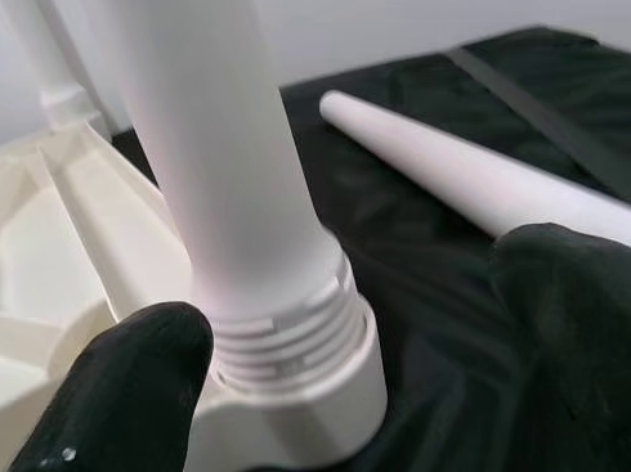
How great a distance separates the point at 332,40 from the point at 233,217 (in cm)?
38.1

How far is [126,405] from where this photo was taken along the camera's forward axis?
68 mm

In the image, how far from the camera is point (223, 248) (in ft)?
0.452

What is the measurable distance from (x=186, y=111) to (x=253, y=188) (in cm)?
2.5

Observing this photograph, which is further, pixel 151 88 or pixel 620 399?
pixel 151 88

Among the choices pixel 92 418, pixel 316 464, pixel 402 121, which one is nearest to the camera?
pixel 92 418

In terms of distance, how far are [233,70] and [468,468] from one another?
132mm

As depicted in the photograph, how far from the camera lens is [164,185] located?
0.135m

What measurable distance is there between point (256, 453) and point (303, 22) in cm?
39.6

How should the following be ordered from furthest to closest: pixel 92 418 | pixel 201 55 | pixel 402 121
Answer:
pixel 402 121
pixel 201 55
pixel 92 418

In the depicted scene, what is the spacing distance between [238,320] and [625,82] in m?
0.368

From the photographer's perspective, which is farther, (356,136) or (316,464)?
(356,136)

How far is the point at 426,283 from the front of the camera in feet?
0.763

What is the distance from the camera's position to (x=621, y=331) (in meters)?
0.068

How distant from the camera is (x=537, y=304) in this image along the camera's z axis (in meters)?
0.085

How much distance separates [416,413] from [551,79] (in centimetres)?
33.8

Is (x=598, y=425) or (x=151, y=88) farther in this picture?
(x=151, y=88)

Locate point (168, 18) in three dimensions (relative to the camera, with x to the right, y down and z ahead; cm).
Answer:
(-3.1, -4.6, 11.1)

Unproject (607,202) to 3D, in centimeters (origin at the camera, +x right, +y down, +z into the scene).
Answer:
(11.4, -1.3, 20.5)

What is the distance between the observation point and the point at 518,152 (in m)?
0.311

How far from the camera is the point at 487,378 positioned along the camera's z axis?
0.601ft

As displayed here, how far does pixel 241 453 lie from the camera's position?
165mm

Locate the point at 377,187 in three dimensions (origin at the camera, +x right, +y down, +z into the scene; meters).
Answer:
(0.038, -0.030, 0.319)
